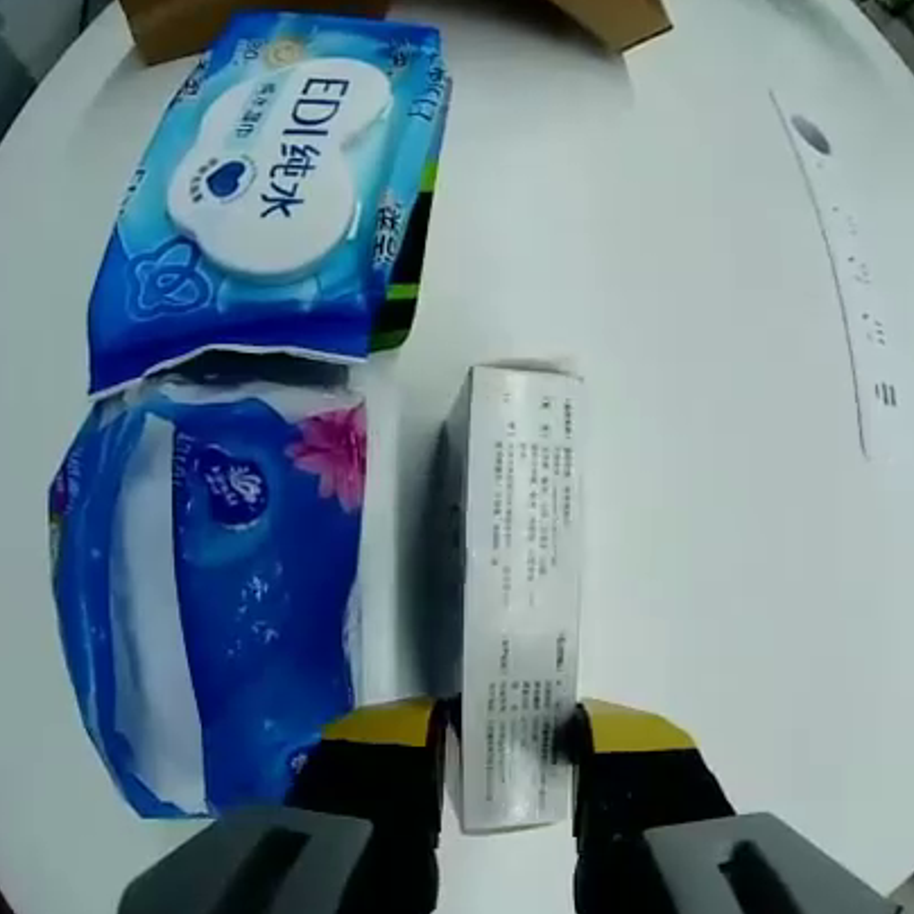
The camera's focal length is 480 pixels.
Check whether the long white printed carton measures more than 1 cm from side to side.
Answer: yes
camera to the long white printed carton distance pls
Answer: 10.1 cm
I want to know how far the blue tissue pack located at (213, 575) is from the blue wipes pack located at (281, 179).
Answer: 12.5 cm
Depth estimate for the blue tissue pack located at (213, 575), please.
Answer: 9.2 cm
